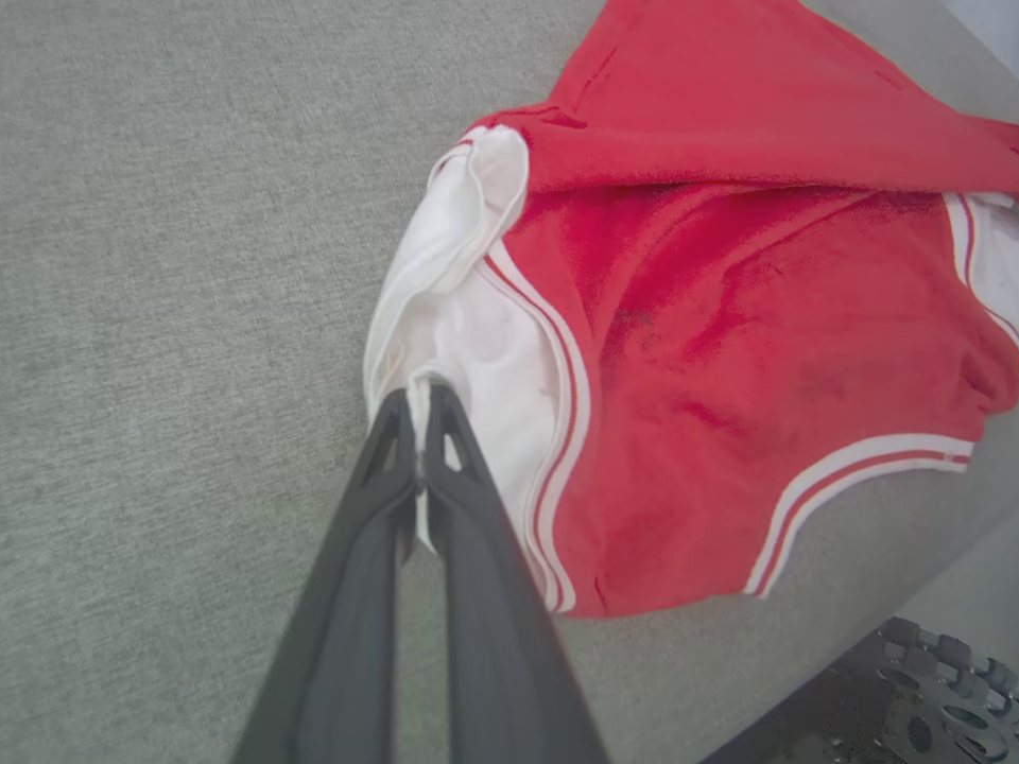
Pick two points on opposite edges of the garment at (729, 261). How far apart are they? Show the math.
Real size ≈ 23.1 cm
Opposite edges: (560, 79), (920, 467)
Apparent size = √((920 − 560)² + (467 − 79)²) = 529 px
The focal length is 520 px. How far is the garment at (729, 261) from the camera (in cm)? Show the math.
Distance = focal length × real size / apparent size = 520 × 23.1 / 529 = 22.7 cm
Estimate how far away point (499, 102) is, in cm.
22.1
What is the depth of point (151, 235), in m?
0.17
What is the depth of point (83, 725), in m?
0.12
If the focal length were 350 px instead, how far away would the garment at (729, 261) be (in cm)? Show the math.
Distance = focal length × real size / apparent size = 350 × 23.1 / 529 = 15.3 cm
